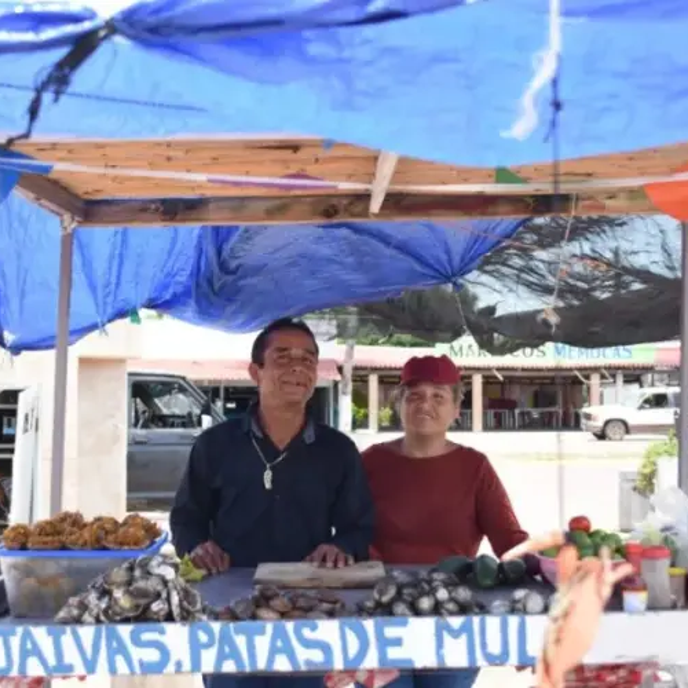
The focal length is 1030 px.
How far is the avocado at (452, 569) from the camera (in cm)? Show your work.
Edge pixels: (434, 568), (473, 568)
Real size ≈ 11.6 cm
Size in the image = 473 − 434 = 39 px
Depth = focal length × real size ÷ size in the image = 1030 × 11.6 ÷ 39 = 306.4 cm
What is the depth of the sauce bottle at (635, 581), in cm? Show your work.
Edge pixels: (634, 542), (634, 612)
Real size ≈ 18.2 cm
Size in the image = 612 − 542 = 70 px
Depth = focal length × real size ÷ size in the image = 1030 × 18.2 ÷ 70 = 267.8 cm
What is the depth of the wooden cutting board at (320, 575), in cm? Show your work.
Edge pixels: (253, 577), (385, 574)
Real size ≈ 39.4 cm
Size in the image = √((385 − 253)² + (577 − 574)²) = 132 px
Depth = focal length × real size ÷ size in the image = 1030 × 39.4 ÷ 132 = 307.4 cm
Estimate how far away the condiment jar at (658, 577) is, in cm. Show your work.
Edge pixels: (654, 545), (658, 609)
Real size ≈ 17.0 cm
Size in the image = √((658 − 654)² + (609 − 545)²) = 64 px
Depth = focal length × real size ÷ size in the image = 1030 × 17.0 ÷ 64 = 273.6 cm
